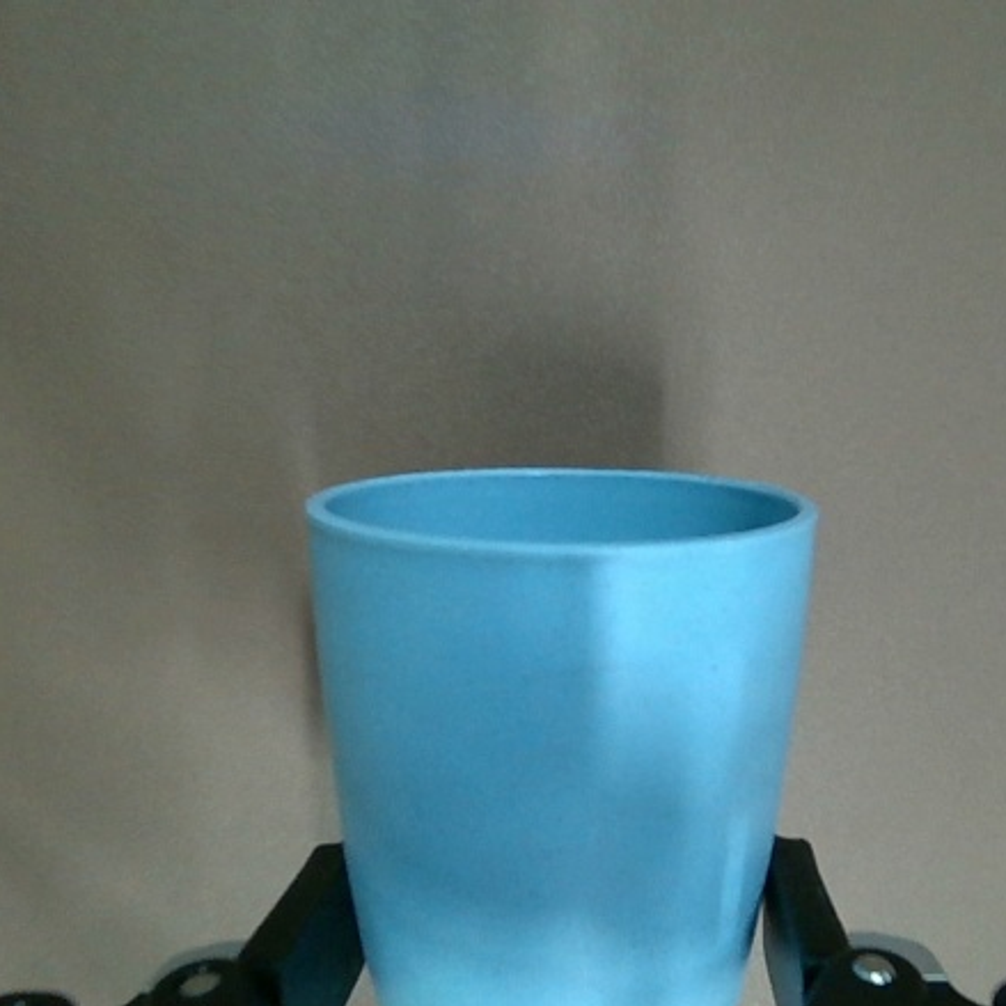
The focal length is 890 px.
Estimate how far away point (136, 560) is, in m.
0.185
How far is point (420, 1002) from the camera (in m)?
0.130
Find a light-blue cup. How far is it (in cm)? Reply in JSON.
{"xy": [557, 647], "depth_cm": 10.6}
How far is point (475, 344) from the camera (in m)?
0.191
